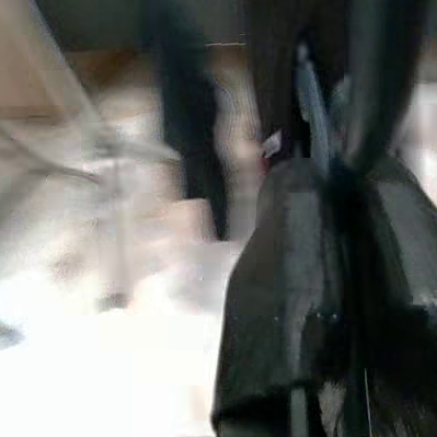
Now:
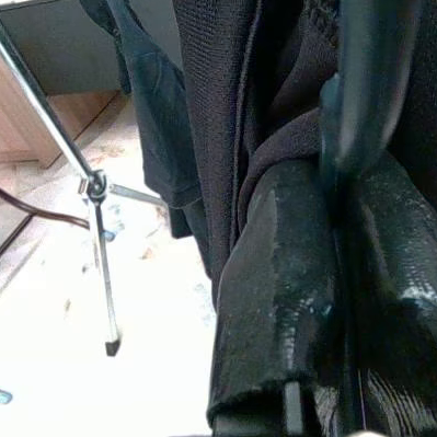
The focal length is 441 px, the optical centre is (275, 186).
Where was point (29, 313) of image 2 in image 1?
[40, 263]
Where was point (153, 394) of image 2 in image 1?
[158, 346]
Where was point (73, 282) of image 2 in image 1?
[84, 235]
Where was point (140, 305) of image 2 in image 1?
[148, 261]
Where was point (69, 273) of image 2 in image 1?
[80, 226]
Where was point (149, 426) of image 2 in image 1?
[153, 375]
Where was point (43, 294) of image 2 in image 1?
[54, 245]
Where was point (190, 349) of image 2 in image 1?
[194, 306]
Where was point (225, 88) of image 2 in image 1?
moved
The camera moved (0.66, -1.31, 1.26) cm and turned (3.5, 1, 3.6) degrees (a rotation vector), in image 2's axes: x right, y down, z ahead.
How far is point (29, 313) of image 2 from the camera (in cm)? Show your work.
Match in image 1: (40, 263)
Lens distortion: small
Corrected for the turn = (40, 263) rotated by (-3.5, -1, -3.6) degrees = (33, 307)
Disparity in y = 307 - 313 = -6 px, too small to triangulate
Estimated depth ≈ 105.7 cm
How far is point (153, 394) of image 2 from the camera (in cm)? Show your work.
Match in image 1: (158, 346)
Lens distortion: small
Corrected for the turn = (158, 346) rotated by (-3.5, -1, -3.6) degrees = (158, 386)
Disparity in y = 386 - 394 = -8 px, too small to triangulate
Estimated depth ≈ 83.4 cm
